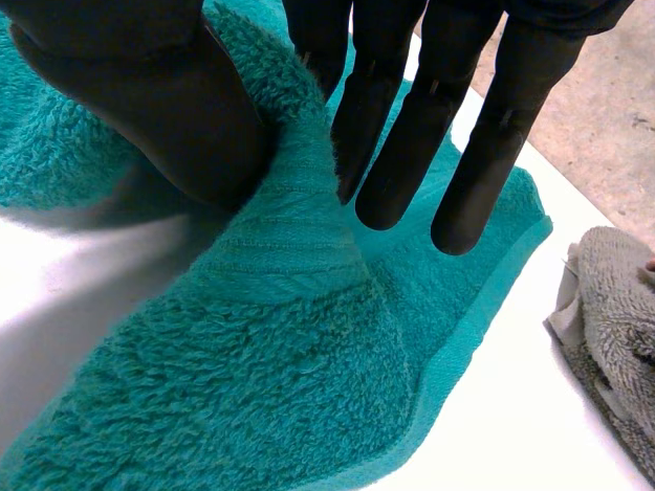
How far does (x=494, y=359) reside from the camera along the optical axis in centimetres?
21.3

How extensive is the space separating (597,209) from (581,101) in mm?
152

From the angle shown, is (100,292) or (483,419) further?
(483,419)

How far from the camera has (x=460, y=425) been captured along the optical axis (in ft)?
0.572

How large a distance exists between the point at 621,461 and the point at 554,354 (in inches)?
2.35

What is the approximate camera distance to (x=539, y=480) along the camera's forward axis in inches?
7.16

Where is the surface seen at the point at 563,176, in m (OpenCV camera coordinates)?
(0.332, -0.098, 0.577)

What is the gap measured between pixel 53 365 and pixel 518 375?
0.206 metres

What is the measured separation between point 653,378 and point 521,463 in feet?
0.279

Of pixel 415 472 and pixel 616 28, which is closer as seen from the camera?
pixel 415 472

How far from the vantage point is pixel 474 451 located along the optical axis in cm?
17.1

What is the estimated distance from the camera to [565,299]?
0.990ft

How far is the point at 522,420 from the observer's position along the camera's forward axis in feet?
0.647

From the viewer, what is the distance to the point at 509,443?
185 millimetres

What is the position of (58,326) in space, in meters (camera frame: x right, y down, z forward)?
(-0.078, 0.023, 0.118)

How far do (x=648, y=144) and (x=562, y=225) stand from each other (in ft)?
0.726

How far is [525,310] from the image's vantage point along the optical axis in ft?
0.860

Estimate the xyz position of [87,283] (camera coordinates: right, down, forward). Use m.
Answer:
(-0.075, 0.012, 0.127)

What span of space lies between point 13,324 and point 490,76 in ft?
2.050

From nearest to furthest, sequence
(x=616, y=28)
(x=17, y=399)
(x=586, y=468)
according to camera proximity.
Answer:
(x=17, y=399)
(x=586, y=468)
(x=616, y=28)

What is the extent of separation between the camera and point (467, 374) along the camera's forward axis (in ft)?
0.641

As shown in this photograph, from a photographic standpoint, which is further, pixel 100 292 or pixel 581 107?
pixel 581 107

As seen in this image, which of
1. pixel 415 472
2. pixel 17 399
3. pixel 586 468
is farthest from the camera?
pixel 586 468
